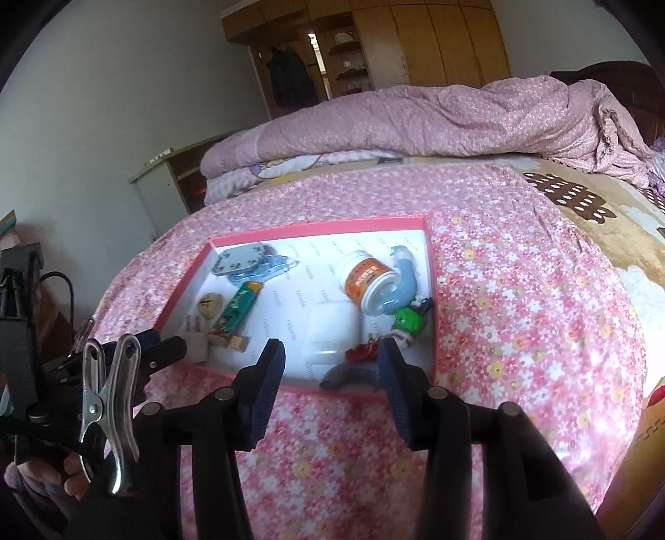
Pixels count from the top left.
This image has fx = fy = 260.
From the spot at pixel (x=152, y=307), how far is the spot at pixel (x=444, y=85), in cm? Round it. Answer in JSON. -> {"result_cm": 303}
the depth at the white case @ (x=335, y=330), in cm? Round it. Answer in JSON. -> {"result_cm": 19}
How far back from the lens is the spot at pixel (x=501, y=384), in cm? Round it. Answer in JSON. -> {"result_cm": 14}
Which of these two is further from the camera: the spot at pixel (x=200, y=90), the spot at pixel (x=444, y=85)? Answer in JSON. -> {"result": "spot at pixel (x=444, y=85)"}
Depth of the spot at pixel (x=213, y=288) from the viewer, in cm? Round it. Answer in JSON. -> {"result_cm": 30}
Need depth of the spot at pixel (x=152, y=307) from the camera. Give it in cm. Round it. Answer in JSON. -> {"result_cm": 30}
